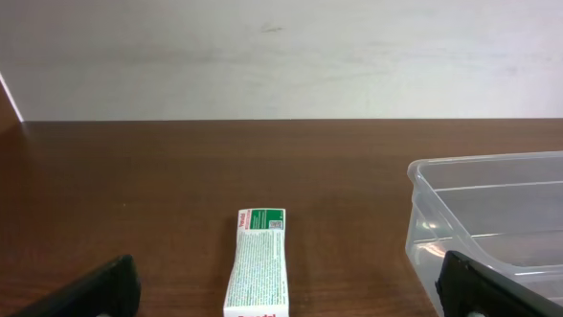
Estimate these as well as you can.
**What's the camera depth reading for the green label, in cm? A rough figure will do. Digits only.**
32

**What side-to-side motion aligns the claw with the container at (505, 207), in cm? A rough figure will do.**
right by 22

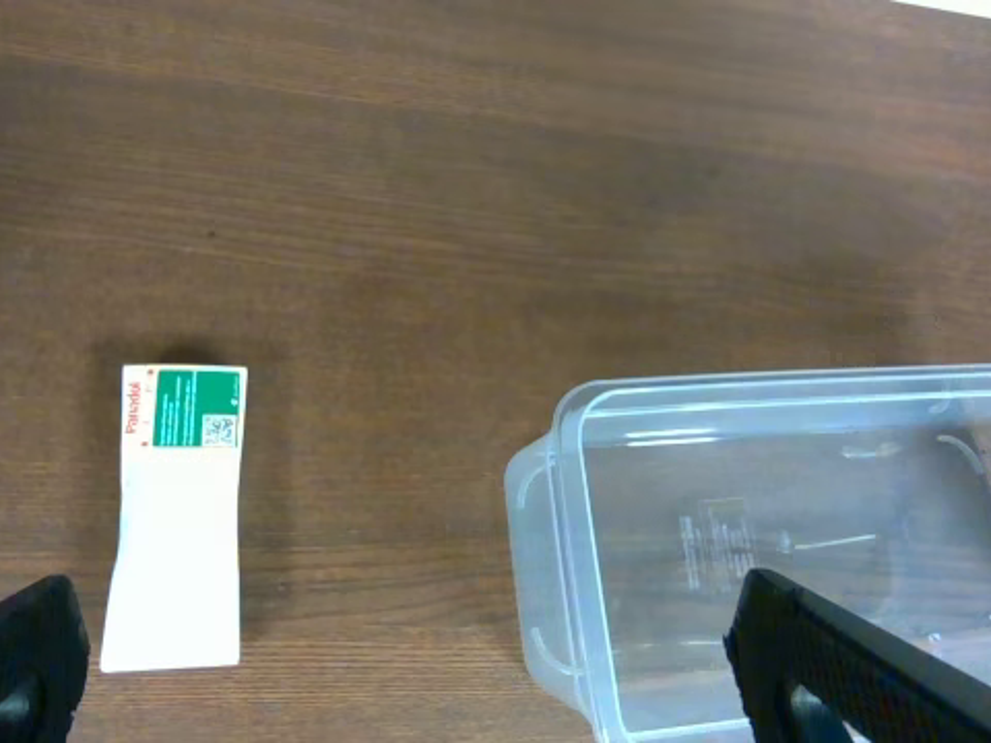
**What's the camera depth reading for the green label, in cm? A rough figure will do. Digits only.**
28

**What side-to-side motion aligns the claw with the container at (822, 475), in cm? A rough figure will do.**
right by 22

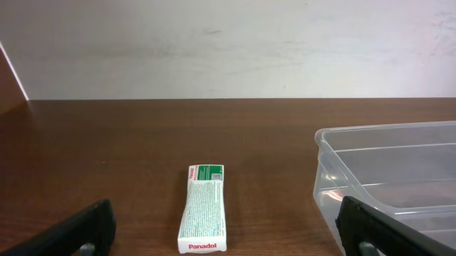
**What's the camera depth reading for the container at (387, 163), in cm? A rough figure will do. Digits only.**
32

**What side-to-side motion aligns the claw with the container, in cm? A rough figure will do.**
right by 22

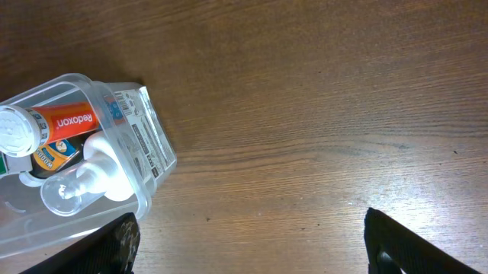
**What's the camera depth reading for the container at (148, 144), in cm? A rough figure will do. Digits only.**
25

**What side-to-side motion aligns the claw with the white bottle, in cm? A rough figure will do.**
left by 11

